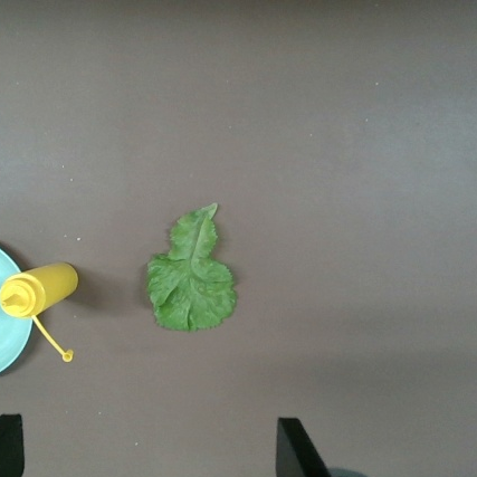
**For a 3 inches opening, is the green lettuce leaf narrow enough? True or false?**
false

**Please tell me how long the green lettuce leaf is.**
Estimated 5.6 inches.

